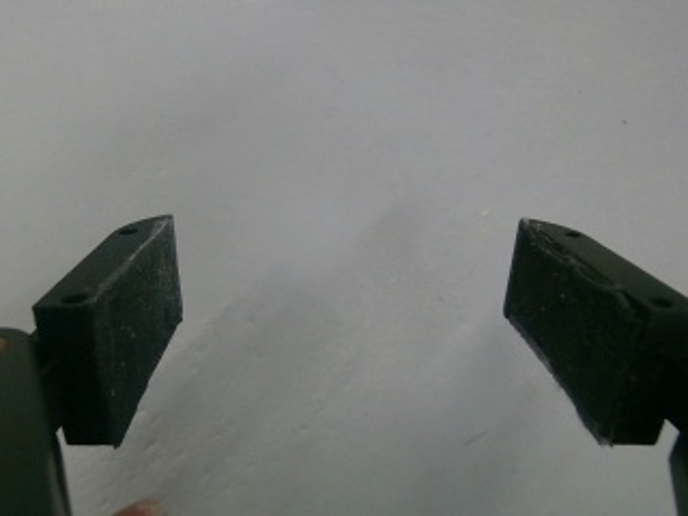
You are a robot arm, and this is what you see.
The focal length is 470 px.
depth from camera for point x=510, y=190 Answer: ~16.1 cm
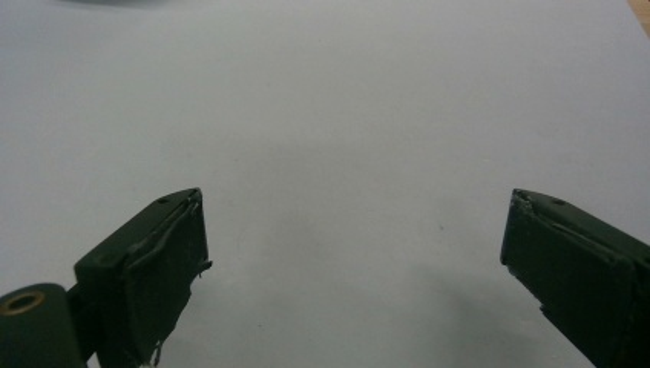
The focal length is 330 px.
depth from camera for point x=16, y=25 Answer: ~22.1 cm
